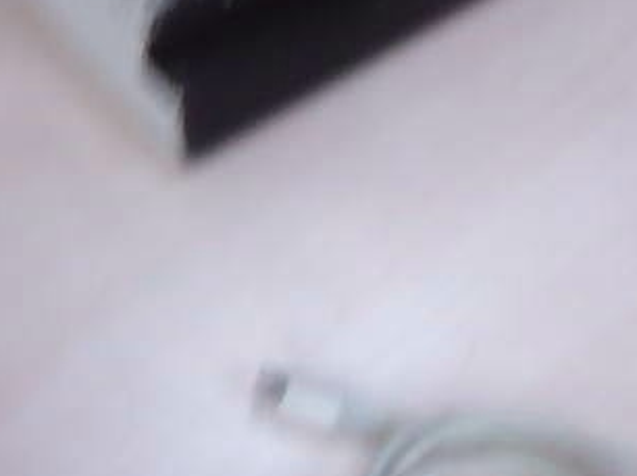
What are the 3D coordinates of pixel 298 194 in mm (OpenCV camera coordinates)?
(-5, -12, 268)

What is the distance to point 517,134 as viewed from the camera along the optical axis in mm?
288

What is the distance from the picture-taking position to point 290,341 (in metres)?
0.247

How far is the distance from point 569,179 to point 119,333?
0.138 m

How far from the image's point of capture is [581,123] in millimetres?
293

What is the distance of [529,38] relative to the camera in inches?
12.05

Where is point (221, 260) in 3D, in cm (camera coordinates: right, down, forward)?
(-2.5, 0.6, 25.5)

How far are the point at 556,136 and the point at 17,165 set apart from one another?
0.510ft

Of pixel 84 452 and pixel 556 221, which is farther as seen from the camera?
pixel 556 221

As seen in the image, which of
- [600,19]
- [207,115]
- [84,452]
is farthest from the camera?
[600,19]

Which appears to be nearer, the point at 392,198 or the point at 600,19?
the point at 392,198

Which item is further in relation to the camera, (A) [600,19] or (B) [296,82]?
(A) [600,19]

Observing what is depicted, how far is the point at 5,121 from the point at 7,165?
0.045ft

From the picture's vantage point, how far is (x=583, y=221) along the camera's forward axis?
276mm

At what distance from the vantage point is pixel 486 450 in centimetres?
23.7

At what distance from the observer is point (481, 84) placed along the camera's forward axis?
295 millimetres

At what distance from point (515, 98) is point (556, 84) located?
0.017 metres

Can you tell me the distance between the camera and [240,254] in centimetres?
25.7

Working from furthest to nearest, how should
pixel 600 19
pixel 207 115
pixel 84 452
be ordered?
pixel 600 19
pixel 207 115
pixel 84 452

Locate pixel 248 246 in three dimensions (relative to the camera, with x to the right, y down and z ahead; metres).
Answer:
(-0.019, 0.002, 0.258)

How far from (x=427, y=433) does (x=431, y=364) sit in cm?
2.1

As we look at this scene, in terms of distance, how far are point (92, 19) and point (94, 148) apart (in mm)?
35

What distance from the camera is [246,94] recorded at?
262 mm
